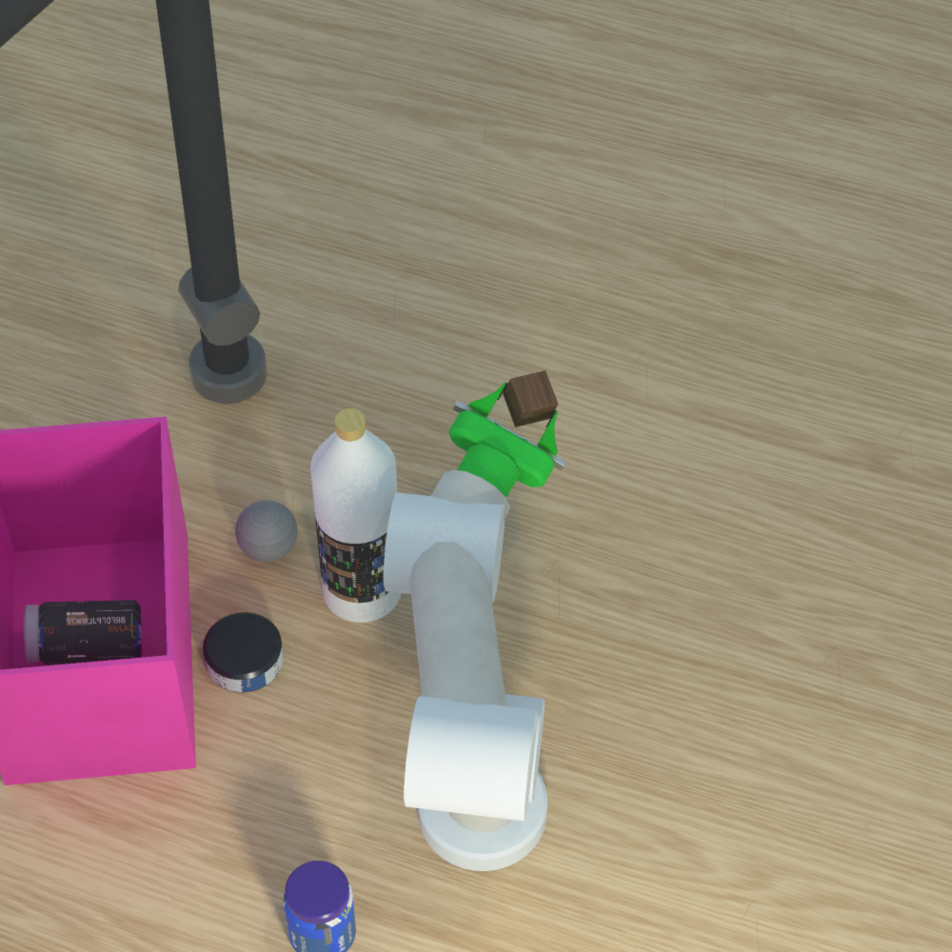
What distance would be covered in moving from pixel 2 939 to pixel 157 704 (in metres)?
0.283

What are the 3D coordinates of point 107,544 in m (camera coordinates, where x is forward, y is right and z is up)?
(2.561, -0.415, -0.077)

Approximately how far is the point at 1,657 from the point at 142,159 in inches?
31.16

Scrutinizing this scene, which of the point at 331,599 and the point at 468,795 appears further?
the point at 331,599

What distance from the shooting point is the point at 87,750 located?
2.345 metres

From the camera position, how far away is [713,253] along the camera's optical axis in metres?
2.819

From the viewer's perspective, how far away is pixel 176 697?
7.472ft

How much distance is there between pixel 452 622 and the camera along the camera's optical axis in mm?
2176

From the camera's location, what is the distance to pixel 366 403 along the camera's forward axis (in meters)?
2.682

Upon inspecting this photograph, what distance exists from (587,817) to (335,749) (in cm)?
27.7

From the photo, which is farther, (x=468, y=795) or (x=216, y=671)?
(x=216, y=671)

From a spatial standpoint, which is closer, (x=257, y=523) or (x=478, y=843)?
(x=478, y=843)

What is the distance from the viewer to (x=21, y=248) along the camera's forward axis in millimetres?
2822

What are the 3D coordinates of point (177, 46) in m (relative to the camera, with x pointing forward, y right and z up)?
(2.243, -0.294, 0.424)

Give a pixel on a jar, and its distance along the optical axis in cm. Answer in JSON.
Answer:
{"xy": [319, 908], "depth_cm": 219.4}

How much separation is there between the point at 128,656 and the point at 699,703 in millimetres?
611

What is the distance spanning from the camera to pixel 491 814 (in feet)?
6.814

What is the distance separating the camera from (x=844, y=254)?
281.8 centimetres
